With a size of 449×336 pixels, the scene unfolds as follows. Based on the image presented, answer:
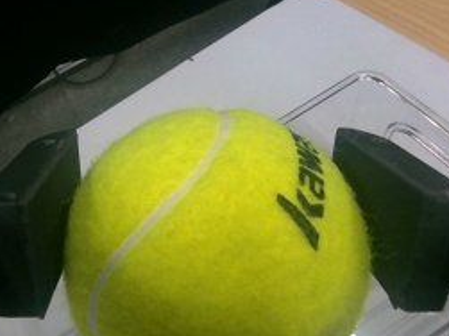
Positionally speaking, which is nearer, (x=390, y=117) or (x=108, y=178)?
(x=108, y=178)

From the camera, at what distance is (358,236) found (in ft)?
0.269

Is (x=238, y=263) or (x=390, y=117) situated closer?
(x=238, y=263)

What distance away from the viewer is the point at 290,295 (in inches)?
2.65

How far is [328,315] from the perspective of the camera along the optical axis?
2.82 inches

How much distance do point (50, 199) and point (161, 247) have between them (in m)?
0.028

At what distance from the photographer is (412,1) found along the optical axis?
0.353 m

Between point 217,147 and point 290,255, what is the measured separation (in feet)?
0.077

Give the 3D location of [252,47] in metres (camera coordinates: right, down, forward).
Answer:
(0.022, -0.096, 0.313)

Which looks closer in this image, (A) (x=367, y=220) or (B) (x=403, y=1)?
(A) (x=367, y=220)

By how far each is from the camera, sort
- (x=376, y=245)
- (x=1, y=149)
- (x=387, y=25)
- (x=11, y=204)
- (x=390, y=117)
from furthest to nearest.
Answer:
(x=1, y=149), (x=387, y=25), (x=390, y=117), (x=376, y=245), (x=11, y=204)

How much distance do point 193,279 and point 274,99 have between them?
234 millimetres

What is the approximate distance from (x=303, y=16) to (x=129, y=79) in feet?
3.174

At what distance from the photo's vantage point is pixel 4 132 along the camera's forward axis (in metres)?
1.146

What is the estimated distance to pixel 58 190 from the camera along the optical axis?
80 mm

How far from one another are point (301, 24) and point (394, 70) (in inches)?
3.22

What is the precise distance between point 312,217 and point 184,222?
0.92 inches

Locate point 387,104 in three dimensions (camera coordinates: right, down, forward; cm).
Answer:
(7.5, -3.0, 19.1)

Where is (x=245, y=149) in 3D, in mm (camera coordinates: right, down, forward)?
(4, -4, 75)

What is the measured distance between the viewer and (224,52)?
313mm

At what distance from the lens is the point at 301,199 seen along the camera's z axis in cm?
7.3

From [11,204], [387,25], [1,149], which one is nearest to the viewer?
[11,204]

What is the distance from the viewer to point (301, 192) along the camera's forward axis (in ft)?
0.242
